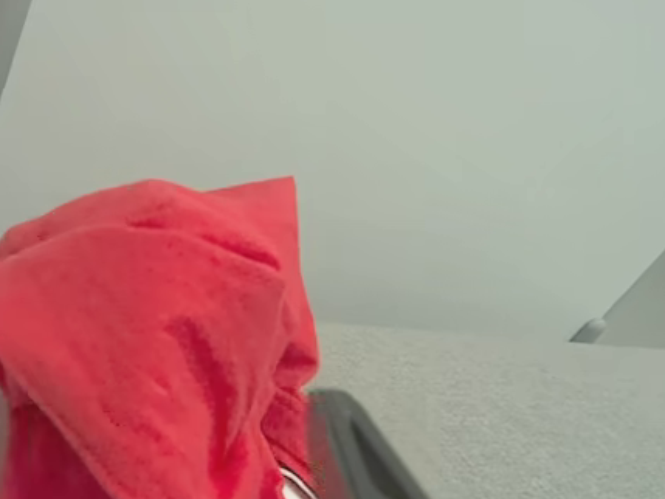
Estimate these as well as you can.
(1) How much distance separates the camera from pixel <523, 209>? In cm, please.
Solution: 94.8 cm.
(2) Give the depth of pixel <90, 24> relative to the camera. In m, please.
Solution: 0.539 m.
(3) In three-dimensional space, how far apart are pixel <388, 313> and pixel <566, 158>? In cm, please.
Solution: 24.8 cm.
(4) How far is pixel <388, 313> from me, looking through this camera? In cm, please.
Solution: 94.2 cm.
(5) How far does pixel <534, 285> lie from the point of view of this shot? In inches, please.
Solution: 42.0 in.
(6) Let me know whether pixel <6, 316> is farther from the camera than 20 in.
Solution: No.
